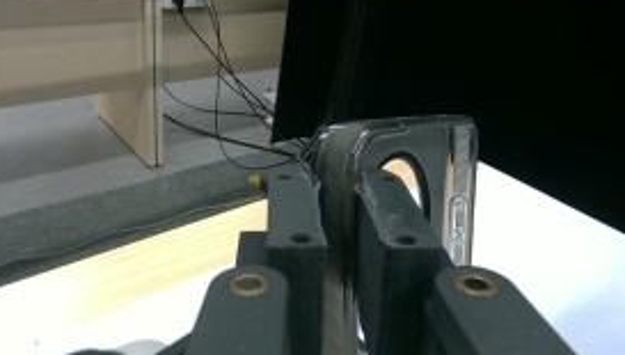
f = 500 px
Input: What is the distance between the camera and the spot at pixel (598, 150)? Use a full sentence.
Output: Measured from the camera, the spot at pixel (598, 150) is 1.11 m away.
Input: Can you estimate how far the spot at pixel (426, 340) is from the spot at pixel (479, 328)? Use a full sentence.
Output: As the crow flies, the spot at pixel (479, 328) to the spot at pixel (426, 340) is 0.02 m.
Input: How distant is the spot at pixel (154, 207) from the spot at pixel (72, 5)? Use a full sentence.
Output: The 3D distance between the spot at pixel (72, 5) and the spot at pixel (154, 207) comes to 0.66 m.
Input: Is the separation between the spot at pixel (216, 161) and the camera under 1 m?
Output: No.
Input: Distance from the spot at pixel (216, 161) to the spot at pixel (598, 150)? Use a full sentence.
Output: The Euclidean distance from the spot at pixel (598, 150) to the spot at pixel (216, 161) measures 1.30 m.
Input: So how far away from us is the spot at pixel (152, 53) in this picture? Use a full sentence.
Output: From the look of it, the spot at pixel (152, 53) is 1.61 m from the camera.
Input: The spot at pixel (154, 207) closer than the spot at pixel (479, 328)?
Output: No.
